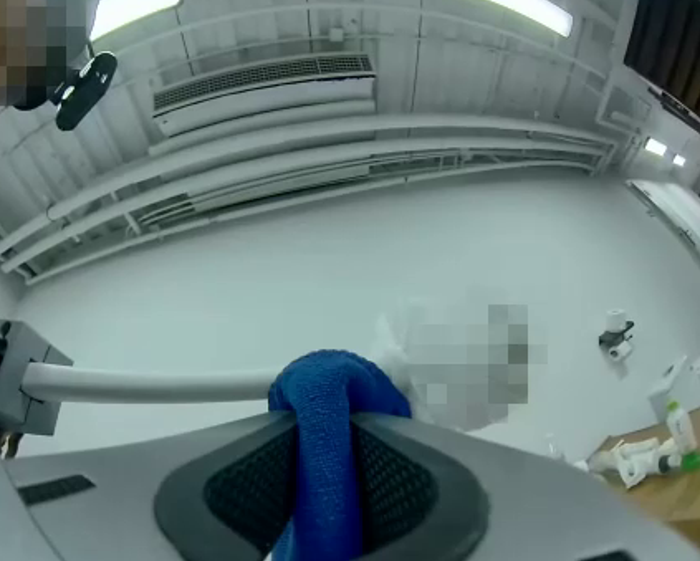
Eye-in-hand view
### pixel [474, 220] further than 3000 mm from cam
No

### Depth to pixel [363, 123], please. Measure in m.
The camera is 1.354 m from pixel [363, 123].

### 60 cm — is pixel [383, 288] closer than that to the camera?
No

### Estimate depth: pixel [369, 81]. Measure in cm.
It's 127.6 cm away.

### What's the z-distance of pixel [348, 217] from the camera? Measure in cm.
About 160.1 cm.

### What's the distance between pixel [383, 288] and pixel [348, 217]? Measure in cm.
60.4 cm or so.

